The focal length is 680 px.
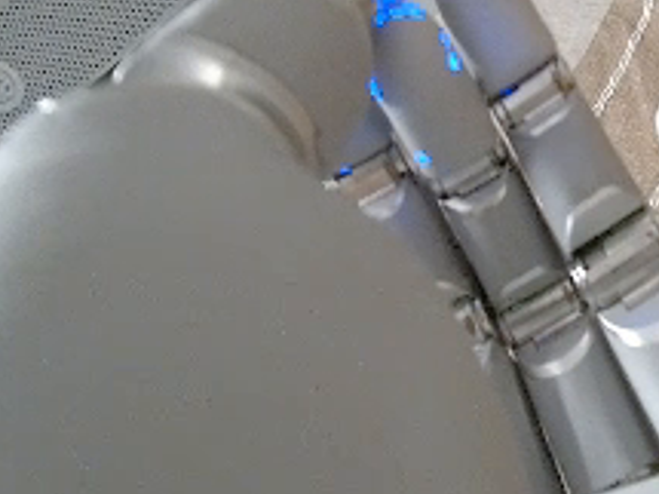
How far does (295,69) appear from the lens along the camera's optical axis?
0.091m

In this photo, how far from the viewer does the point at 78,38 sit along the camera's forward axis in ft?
4.634

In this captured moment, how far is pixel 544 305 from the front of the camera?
11.3 centimetres

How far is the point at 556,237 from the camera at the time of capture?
113 millimetres

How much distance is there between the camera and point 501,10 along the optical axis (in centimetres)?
12.1

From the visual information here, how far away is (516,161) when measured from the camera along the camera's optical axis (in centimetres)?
11.8

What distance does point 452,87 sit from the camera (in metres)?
0.121

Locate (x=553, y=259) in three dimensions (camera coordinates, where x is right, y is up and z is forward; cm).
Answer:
(3.8, -0.2, 11.3)

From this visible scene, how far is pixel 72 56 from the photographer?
1414mm

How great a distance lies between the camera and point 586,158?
0.363ft

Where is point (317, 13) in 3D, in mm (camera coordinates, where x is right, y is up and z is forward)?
(0, 28, 99)

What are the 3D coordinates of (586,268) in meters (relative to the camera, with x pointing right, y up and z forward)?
(0.042, -0.003, 0.107)
